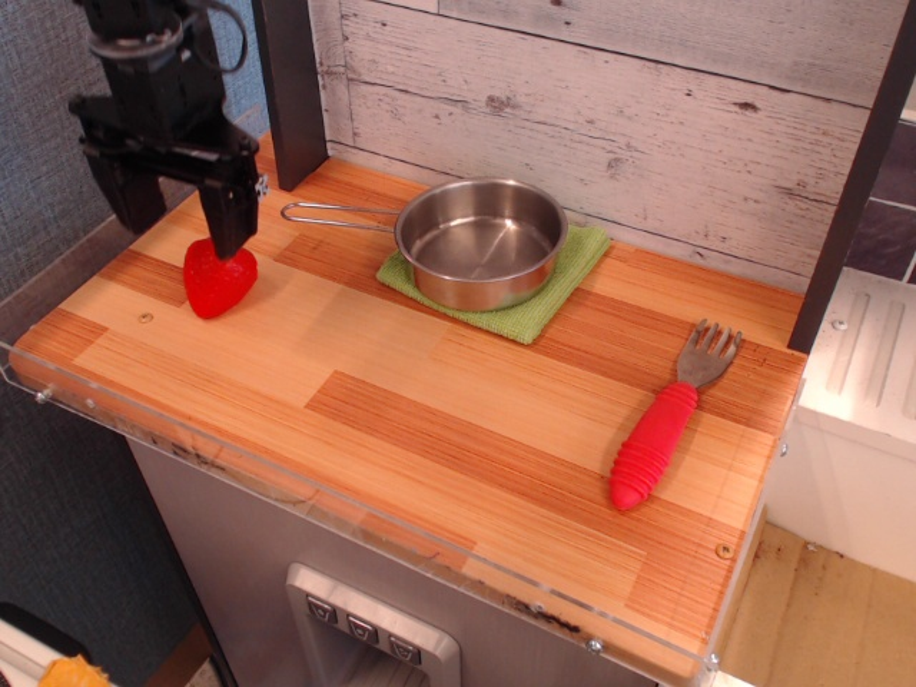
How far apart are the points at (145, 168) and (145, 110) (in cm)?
4.3
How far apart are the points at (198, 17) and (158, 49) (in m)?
0.034
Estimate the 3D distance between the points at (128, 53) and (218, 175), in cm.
6.5
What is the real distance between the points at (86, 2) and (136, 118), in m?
0.054
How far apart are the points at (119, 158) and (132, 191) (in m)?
0.020
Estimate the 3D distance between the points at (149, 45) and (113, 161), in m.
0.078
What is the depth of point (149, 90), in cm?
37.7
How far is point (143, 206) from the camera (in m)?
0.451
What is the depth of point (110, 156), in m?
0.419
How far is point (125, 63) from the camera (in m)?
0.362
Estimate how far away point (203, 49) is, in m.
0.397
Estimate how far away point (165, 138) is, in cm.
39.4
